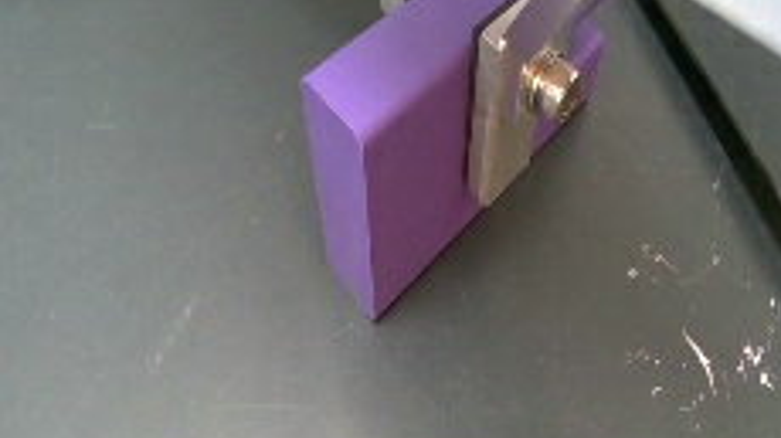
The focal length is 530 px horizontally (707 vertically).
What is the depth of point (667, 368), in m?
0.141
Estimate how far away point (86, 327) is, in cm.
14.0
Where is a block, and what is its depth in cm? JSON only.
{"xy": [388, 117], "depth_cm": 11.6}
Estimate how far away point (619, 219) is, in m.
0.163
